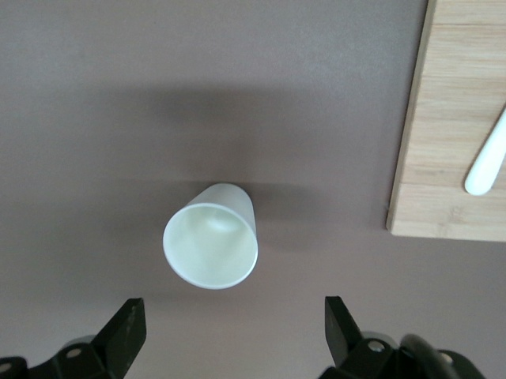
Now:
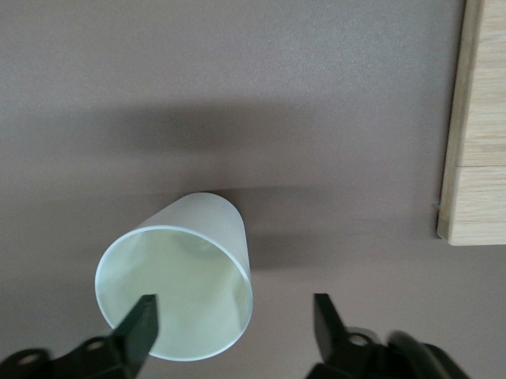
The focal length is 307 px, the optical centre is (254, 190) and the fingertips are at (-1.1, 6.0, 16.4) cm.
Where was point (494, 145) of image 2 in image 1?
[424, 170]
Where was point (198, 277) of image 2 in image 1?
[221, 242]
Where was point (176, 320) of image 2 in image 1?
[208, 267]
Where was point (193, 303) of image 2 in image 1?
[219, 258]
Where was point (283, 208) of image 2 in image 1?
[281, 199]
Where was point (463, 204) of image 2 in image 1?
[402, 208]
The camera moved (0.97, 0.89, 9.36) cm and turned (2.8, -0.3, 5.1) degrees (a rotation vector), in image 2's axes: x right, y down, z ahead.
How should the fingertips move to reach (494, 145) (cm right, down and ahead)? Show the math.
Same point in image 1: (424, 170)
Lens distortion: small
Without the rotation = (424, 170) rotated by (-2.8, 0.3, -5.1) degrees = (424, 170)
Disparity in x = 424 − 494 = -70 px
Pixels from centre = 424 − 254 = 170 px
Depth = (focal length × move right − pixels from centre × move ahead) ÷ disparity = (307 × 0.97 − 170 × 9.36) ÷ (-70) = (297.79 − 1591.2) ÷ (-70) = -1293.41 ÷ (-70) = 18.5 cm
Right of the camera ≈ 14.7 cm
Down from the camera ≈ -2.7 cm
From the fingertips = (right, down, depth) − fingertips = (14.7, -2.7, 18.5) − (-1.1, 6.0, 16.4) = (15.8, -8.7, 2.1) cm
If I closed now, would that point be between the fingertips? no
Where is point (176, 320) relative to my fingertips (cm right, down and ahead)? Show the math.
Same point in image 1: (208, 267)
Lens distortion: small
Without the rotation = (208, 267) rotated by (-2.8, 0.3, -5.1) degrees = (217, 287)
Disparity in x = 217 − 176 = 41 px
Pixels from centre = 217 − 254 = -37 px
Depth = (focal length × move right − pixels from centre × move ahead) ÷ disparity = (307 × 0.97 − (-37) × 9.36) ÷ 41 = (297.79 − (-346.32)) ÷ 41 = 644.11 ÷ 41 = 15.7 cm
Right of the camera = (x − centre x) × depth ÷ focal length = (176 − 254) × 15.7 ÷ 307 = -4.0 cm
Down from the camera = (y − centre y) × depth ÷ focal length = (320 − 190) × 15.7 ÷ 307 = 6.6 cm
From the fingertips = (right, down, depth) − fingertips = (-4.0, 6.6, 15.7) − (-1.1, 6.0, 16.4) = (-2.9, 0.6, -0.7) cm
If I closed now, would that point be between the fingertips? maybe
